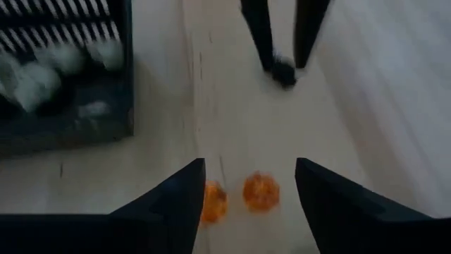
Relative to where the hand is now, is the orange ball at pixel 261,190 left or right?
right
Along the gripper's forward direction, how far do the fingertips have left to the orange ball at pixel 261,190 in cm?
about 2.6 cm
